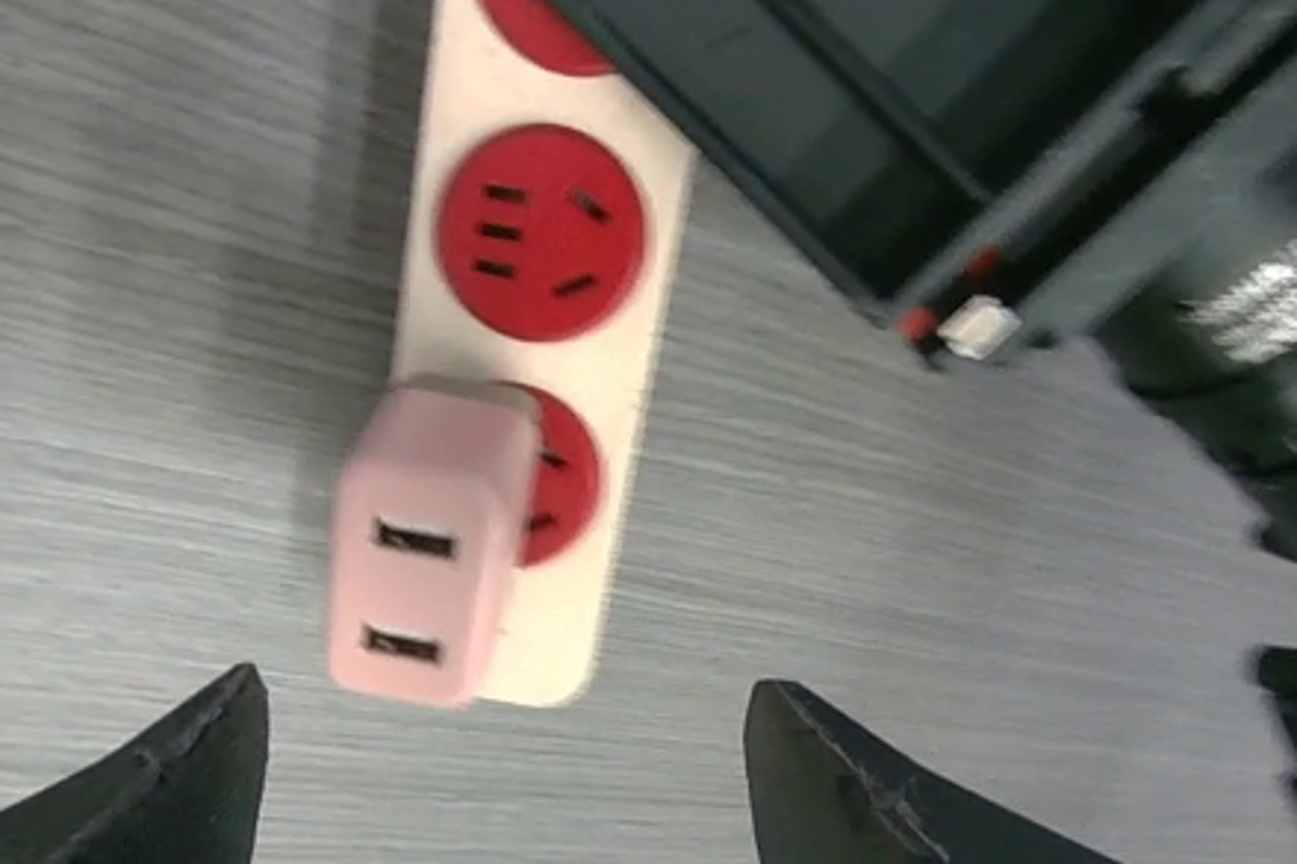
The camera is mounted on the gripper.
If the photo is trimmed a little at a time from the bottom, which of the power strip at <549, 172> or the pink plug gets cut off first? the pink plug
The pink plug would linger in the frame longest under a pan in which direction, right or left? left
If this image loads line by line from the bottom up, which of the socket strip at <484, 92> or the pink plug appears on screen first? the pink plug
